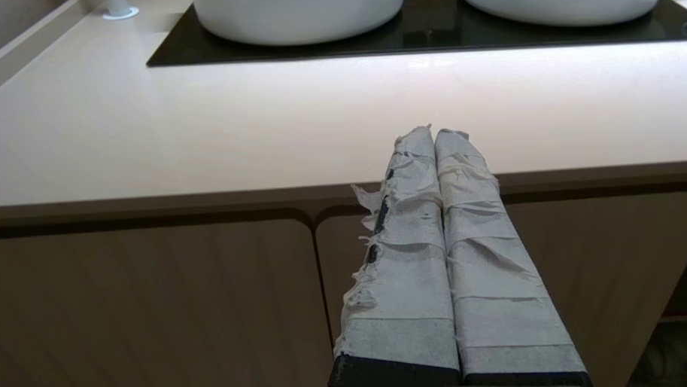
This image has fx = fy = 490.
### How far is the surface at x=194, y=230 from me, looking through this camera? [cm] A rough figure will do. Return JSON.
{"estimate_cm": 48}

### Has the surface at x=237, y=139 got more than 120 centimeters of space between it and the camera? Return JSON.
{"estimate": false}

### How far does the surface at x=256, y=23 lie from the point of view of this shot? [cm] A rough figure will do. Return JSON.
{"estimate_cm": 67}

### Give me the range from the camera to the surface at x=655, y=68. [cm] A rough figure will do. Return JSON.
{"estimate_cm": 58}

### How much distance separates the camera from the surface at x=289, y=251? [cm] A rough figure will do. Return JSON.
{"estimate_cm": 49}

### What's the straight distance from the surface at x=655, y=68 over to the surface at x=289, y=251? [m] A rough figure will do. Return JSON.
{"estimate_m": 0.50}

